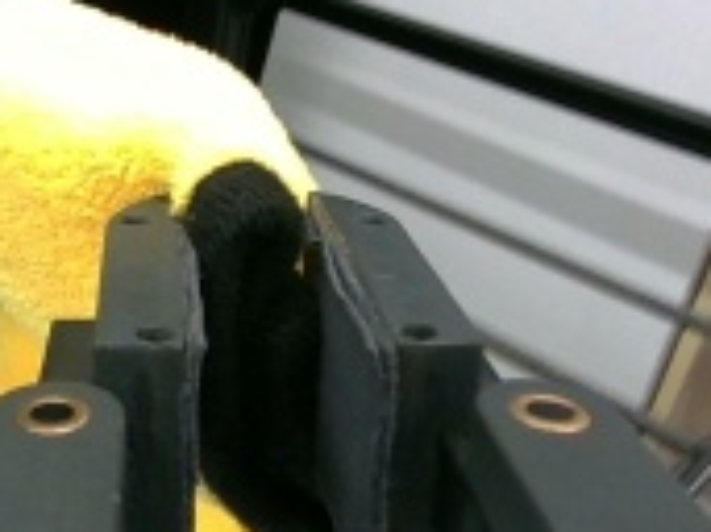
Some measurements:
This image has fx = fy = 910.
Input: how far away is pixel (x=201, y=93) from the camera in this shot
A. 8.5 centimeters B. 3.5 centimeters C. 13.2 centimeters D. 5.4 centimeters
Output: C.
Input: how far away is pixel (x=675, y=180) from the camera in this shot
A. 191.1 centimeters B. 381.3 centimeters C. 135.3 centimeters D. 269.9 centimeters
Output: C.
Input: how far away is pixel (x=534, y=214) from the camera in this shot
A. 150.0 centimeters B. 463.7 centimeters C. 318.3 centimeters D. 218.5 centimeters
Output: A.
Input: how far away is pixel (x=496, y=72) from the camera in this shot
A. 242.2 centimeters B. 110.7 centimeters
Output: B.
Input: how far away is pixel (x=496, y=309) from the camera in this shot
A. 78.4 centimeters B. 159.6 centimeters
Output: B.
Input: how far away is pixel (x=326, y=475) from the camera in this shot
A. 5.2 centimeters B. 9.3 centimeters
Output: B.
